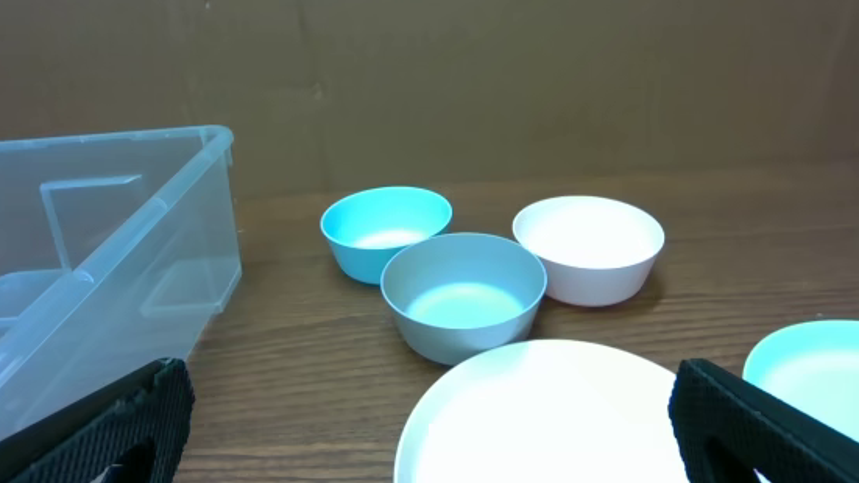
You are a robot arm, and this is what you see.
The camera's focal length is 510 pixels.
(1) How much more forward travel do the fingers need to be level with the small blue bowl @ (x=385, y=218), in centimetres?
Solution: I'd say 39.1 cm.
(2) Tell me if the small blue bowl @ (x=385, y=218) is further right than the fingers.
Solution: No.
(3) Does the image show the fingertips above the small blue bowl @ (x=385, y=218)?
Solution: No.
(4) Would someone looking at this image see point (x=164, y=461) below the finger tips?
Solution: Yes.
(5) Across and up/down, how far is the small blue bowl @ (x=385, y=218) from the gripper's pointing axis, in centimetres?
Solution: It's 4.2 cm to the left and 15.7 cm down in the gripper's frame.
